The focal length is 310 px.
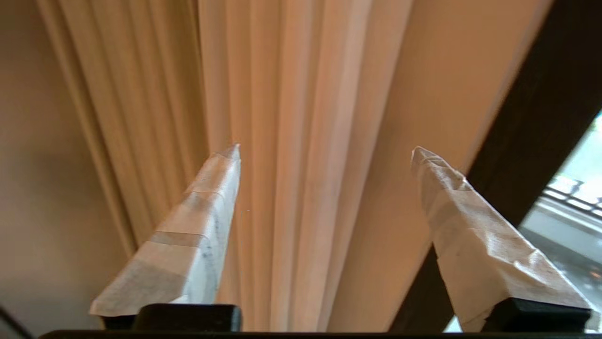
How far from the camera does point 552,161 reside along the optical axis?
1.418 feet

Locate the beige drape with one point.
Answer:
(291, 118)

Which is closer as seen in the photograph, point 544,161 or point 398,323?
point 544,161

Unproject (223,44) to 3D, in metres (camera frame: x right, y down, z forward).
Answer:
(-0.119, -0.200, 0.467)

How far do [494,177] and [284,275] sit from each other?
1.362 feet

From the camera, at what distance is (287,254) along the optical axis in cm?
58.4

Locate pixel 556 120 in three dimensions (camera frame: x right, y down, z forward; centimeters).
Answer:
(34.7, -7.5, 41.2)

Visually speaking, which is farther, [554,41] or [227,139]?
[227,139]

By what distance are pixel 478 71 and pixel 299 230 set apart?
36.5cm

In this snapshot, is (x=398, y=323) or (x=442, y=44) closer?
(x=442, y=44)

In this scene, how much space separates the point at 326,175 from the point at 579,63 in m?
0.349

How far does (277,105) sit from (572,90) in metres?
0.388

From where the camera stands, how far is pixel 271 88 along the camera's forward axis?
44.9 cm

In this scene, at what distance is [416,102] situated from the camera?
1.410 ft

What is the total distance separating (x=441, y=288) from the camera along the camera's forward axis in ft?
2.112

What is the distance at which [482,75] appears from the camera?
0.368 metres

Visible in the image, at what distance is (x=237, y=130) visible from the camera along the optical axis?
51.4cm

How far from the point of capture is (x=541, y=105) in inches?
16.31
